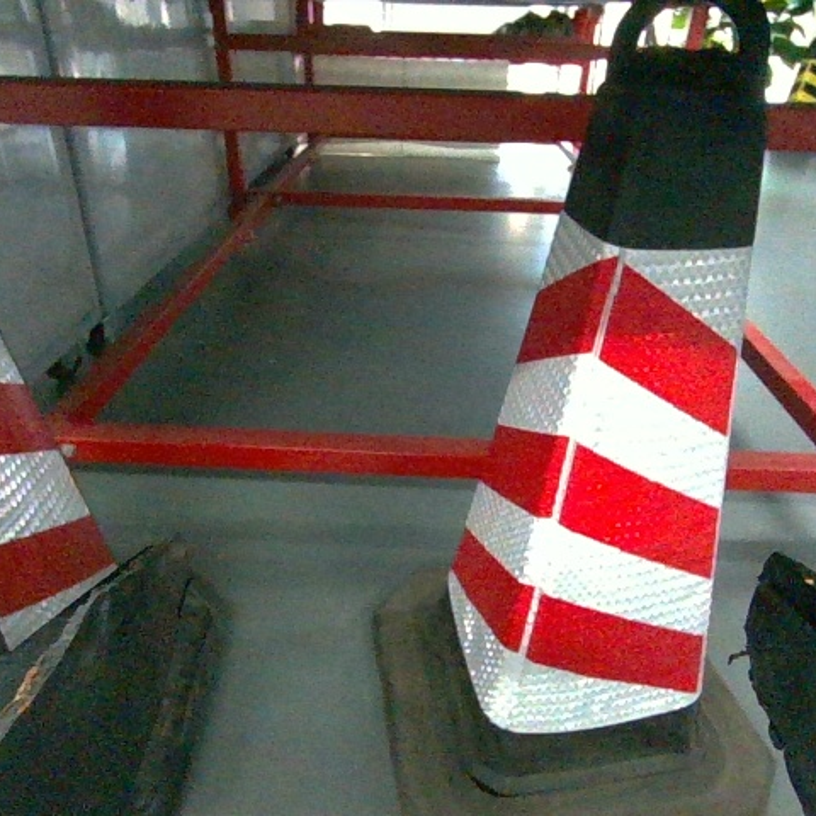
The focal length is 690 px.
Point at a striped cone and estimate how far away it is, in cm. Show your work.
Pixel: (583, 573)
Opposite edges: (520, 352), (733, 377)
Size in the image = √((733 - 520)² + (377 - 352)²) = 214 px
Actual size ≈ 15.7 cm
Depth = focal length · actual size / size in the image = 690 · 15.7 / 214 = 50.6 cm
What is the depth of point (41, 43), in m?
1.088
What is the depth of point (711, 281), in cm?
44.7
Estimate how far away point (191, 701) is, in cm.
66.9
